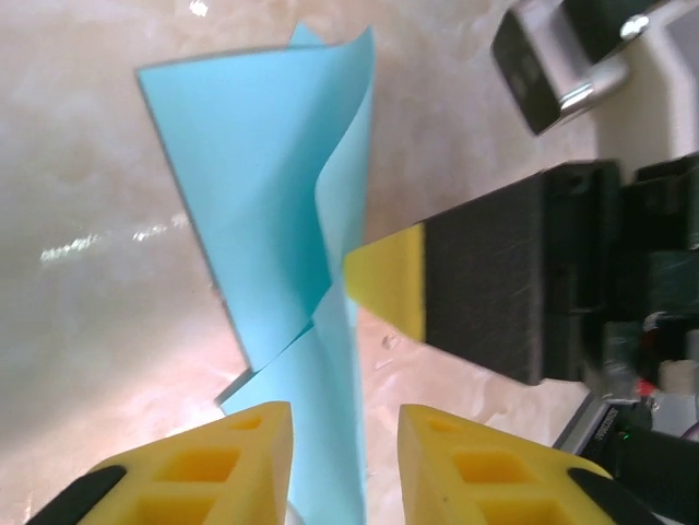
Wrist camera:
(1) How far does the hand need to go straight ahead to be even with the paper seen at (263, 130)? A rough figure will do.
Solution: 84 millimeters
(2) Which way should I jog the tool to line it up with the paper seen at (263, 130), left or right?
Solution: left
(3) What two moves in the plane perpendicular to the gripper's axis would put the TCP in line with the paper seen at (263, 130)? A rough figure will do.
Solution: left by 29 millimeters / up by 49 millimeters
